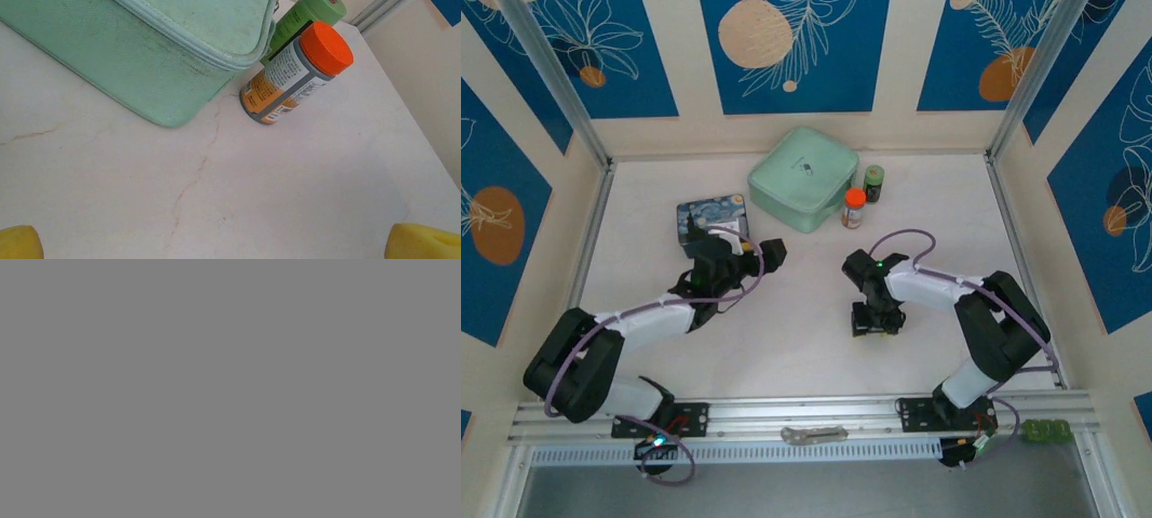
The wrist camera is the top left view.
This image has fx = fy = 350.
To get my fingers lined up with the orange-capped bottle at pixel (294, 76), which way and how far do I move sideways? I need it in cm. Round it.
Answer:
8 to the right
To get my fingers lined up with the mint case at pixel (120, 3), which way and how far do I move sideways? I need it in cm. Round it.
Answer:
6 to the left
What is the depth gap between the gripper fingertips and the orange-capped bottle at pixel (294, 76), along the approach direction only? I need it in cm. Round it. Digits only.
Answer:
23
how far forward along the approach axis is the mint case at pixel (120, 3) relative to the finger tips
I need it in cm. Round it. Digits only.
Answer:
16
